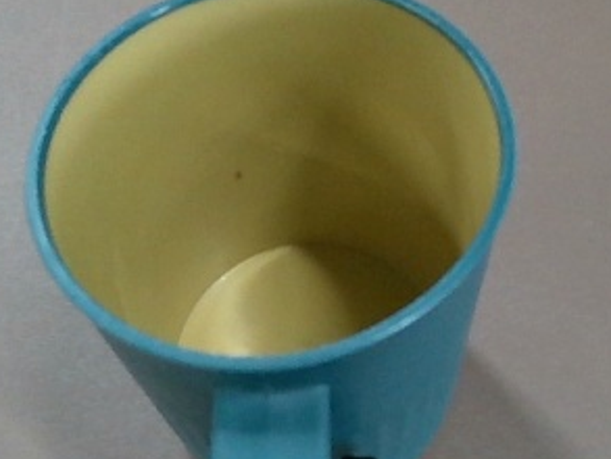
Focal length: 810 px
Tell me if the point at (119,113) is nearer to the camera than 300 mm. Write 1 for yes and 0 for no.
1
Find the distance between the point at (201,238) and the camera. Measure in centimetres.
Approx. 20.0 cm.
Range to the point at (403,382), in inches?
Approx. 5.3 in.
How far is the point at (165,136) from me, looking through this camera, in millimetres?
Approx. 169 mm.
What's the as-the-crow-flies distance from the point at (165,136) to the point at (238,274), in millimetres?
Approx. 59 mm.
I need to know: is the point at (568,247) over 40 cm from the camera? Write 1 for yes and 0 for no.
0
